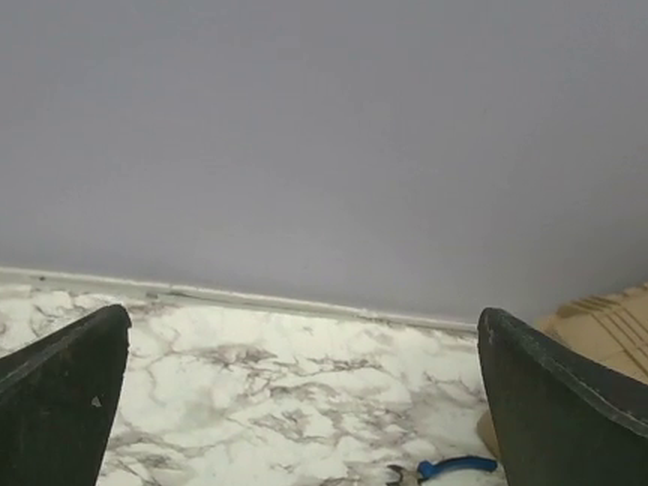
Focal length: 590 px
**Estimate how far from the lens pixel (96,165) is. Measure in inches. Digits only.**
26

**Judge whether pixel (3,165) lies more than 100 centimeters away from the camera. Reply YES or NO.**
NO

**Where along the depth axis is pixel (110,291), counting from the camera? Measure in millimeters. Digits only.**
737

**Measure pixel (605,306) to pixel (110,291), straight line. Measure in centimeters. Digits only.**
59

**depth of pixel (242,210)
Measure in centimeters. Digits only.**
72

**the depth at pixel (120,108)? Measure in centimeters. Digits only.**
61

